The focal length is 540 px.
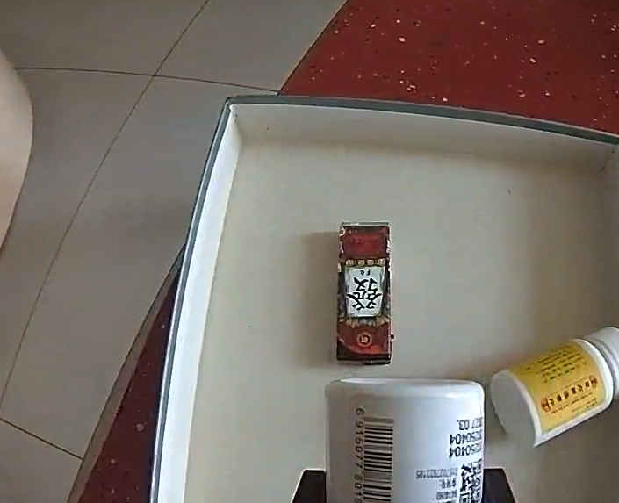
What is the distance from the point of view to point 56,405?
2.686 feet

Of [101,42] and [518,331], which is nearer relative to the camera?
[518,331]

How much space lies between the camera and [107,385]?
820mm

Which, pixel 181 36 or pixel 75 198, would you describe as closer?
pixel 75 198

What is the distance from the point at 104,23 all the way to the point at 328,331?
48.97 inches

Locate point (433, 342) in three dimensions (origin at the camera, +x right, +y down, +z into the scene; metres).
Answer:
(0.056, 0.041, 0.240)

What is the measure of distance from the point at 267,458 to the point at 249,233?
111mm

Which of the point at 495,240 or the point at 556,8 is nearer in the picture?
the point at 495,240

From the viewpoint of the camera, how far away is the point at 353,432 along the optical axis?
3.69 inches

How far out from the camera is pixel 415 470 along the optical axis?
3.45 inches

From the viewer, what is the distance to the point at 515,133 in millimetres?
258

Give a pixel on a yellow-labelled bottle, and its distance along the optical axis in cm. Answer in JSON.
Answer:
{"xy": [566, 385], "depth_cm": 19.1}

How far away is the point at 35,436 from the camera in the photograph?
0.802 m

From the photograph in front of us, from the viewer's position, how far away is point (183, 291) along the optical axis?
23.2 centimetres

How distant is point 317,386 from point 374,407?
149 millimetres

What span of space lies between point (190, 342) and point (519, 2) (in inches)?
12.40

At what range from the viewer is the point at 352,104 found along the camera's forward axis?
0.265m

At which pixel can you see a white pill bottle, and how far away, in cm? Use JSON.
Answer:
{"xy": [405, 481], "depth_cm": 8.7}

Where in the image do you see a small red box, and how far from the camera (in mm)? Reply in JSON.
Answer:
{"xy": [364, 305], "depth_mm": 238}

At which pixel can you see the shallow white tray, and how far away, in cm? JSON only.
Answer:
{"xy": [433, 164], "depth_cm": 27.9}

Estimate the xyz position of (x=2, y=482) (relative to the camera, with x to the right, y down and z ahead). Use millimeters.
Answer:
(-559, 365, 777)
